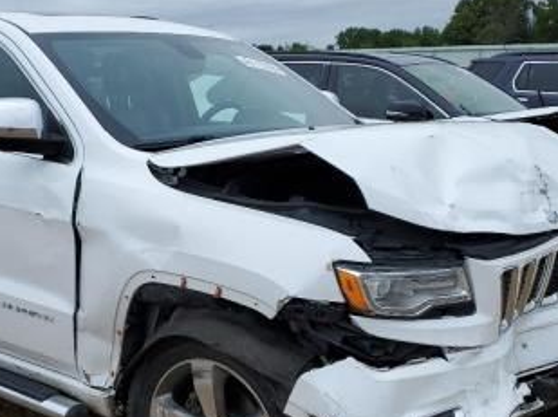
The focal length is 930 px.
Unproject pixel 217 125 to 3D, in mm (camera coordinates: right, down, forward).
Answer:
(-257, -343, 3861)

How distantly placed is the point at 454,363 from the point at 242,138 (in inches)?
53.5

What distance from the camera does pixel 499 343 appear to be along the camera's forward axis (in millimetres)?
2908

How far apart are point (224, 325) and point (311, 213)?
45 centimetres

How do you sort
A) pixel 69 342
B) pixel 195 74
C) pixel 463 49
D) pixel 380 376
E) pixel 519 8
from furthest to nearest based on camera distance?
pixel 519 8
pixel 463 49
pixel 195 74
pixel 69 342
pixel 380 376

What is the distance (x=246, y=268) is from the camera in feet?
9.26

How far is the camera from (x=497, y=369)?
288 cm

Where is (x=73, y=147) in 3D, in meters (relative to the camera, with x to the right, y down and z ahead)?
(-0.77, -0.23, 3.42)

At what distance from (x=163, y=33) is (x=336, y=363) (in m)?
2.20

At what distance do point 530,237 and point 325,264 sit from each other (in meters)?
0.74

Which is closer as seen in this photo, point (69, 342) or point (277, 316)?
point (277, 316)

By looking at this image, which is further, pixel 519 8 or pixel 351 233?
pixel 519 8

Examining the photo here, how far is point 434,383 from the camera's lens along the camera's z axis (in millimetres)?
2701

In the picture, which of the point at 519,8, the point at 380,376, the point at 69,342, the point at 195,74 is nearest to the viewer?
the point at 380,376

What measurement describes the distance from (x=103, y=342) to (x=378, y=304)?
110cm

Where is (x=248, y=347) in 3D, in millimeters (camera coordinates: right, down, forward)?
(-95, 429, 2835)

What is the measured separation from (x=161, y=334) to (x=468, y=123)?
1430mm

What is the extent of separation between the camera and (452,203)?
9.39 feet

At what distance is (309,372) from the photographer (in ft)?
8.79

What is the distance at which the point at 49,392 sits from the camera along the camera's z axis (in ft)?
11.4

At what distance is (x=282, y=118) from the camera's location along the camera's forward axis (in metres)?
4.16

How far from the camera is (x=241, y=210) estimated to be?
296cm

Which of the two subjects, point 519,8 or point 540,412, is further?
point 519,8
